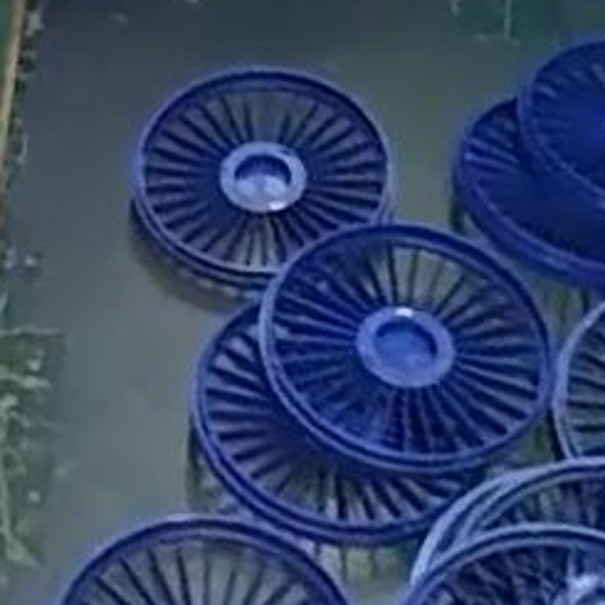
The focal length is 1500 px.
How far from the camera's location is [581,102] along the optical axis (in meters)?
0.530

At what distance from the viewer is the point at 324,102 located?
53.5 cm

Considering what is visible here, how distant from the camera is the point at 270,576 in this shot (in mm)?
433

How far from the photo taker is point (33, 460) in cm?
45.7

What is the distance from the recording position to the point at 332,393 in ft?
1.505

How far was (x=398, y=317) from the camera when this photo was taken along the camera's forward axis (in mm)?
471

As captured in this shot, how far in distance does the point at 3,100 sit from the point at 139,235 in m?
0.087

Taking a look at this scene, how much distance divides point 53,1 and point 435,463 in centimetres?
26.0

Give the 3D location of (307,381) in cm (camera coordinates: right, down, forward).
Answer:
(0.1, 2.4, 45.9)

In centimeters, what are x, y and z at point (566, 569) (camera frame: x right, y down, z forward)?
(7.0, 7.1, 41.8)

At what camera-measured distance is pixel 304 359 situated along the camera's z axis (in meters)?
0.462

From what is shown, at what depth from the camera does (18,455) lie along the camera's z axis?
45.9 cm

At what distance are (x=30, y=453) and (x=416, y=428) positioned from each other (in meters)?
0.117

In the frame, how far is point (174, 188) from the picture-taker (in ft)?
1.677

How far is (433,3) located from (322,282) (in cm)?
16.4

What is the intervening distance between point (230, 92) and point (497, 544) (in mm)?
196

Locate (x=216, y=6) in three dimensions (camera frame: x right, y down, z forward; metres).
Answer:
(-0.034, -0.117, 0.586)
